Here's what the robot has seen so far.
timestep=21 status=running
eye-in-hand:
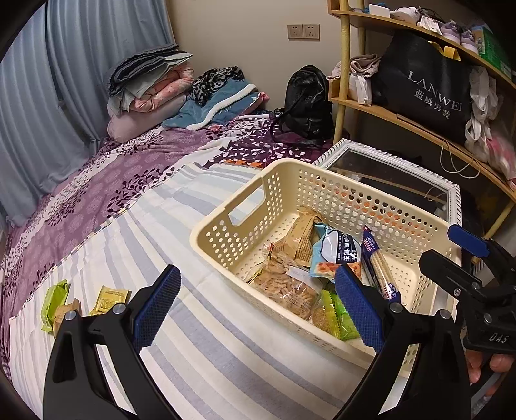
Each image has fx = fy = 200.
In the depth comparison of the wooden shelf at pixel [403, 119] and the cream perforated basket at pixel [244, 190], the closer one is the cream perforated basket.
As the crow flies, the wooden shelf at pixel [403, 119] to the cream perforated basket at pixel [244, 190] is 53.8 cm.
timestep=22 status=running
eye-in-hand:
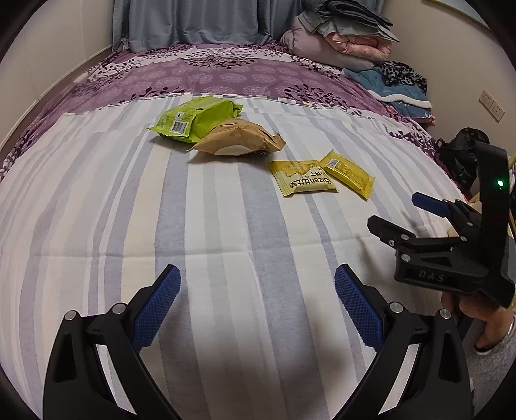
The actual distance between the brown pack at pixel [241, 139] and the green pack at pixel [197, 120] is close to 8.0 cm.
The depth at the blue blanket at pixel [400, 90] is 73.8 cm.
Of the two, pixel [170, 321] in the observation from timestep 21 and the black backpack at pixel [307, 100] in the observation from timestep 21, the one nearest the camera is pixel [170, 321] in the observation from timestep 21.
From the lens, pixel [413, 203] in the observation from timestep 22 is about 19.7 cm away.
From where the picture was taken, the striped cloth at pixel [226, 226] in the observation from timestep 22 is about 17.7 cm away.
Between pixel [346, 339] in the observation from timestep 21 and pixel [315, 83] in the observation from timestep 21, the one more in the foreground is pixel [346, 339] in the observation from timestep 21.
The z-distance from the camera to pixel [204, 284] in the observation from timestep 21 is 27.1 cm.
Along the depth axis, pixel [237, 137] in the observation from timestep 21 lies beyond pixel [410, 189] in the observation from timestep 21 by 43.7 cm.
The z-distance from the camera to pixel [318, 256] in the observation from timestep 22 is 17.1 cm.
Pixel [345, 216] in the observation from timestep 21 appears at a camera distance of 27.3 cm.
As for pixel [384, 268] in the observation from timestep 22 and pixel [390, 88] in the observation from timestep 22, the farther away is pixel [390, 88] in the observation from timestep 22.
